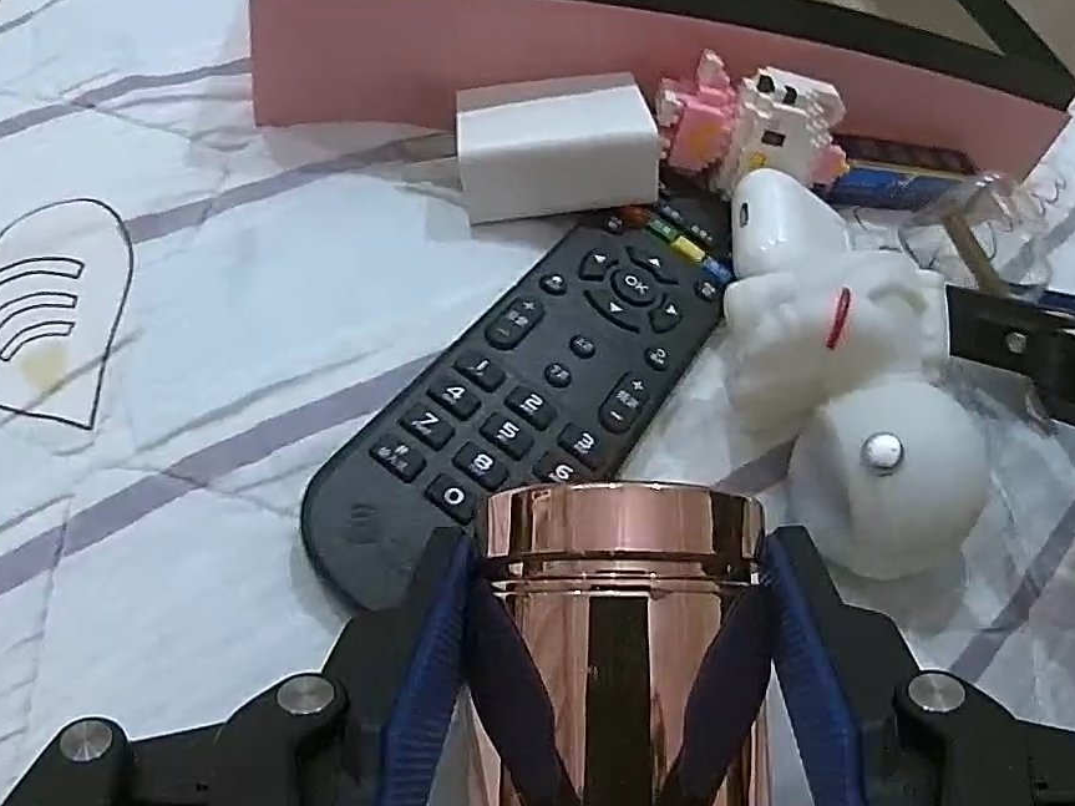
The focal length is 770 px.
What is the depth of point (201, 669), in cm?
11.1
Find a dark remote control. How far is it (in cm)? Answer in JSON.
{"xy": [551, 388], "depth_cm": 15.7}
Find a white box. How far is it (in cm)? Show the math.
Position in the image: (537, 146)
Edge pixels: (458, 158), (658, 135)
Apparent size = sqrt((658 - 458)^2 + (158 - 135)^2) = 201 px
True size: about 4.9 cm
Distance = focal length * true size / apparent size = 770 * 4.9 / 201 = 18.8 cm
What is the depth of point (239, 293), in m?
0.159
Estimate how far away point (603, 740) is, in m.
0.092
